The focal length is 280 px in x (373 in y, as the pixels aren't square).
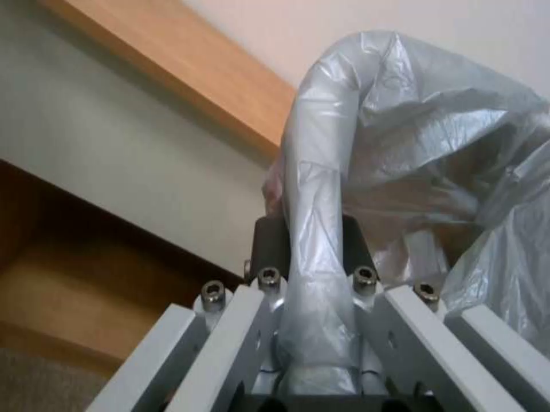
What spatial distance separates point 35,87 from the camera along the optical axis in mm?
273

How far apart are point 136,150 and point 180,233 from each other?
0.09 metres

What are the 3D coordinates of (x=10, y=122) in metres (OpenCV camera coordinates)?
(-0.274, -0.064, 0.285)

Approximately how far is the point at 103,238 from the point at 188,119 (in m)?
0.40

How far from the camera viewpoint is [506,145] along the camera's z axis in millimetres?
167

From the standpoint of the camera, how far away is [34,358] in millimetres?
439

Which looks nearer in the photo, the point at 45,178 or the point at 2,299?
the point at 45,178

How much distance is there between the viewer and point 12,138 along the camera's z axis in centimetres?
29.2

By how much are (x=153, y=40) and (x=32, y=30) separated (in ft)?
0.34

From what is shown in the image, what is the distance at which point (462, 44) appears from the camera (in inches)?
24.11

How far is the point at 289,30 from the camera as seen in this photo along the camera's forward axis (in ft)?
1.89

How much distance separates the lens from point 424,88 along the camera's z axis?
5.75 inches

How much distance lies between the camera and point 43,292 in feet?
1.47

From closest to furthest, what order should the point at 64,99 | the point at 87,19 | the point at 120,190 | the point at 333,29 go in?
the point at 87,19 → the point at 64,99 → the point at 120,190 → the point at 333,29

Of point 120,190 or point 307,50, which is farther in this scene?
point 307,50

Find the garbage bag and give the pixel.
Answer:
(318, 189)

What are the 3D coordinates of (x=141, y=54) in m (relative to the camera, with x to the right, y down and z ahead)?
(-0.123, -0.104, 0.256)

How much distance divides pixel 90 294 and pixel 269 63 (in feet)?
1.57
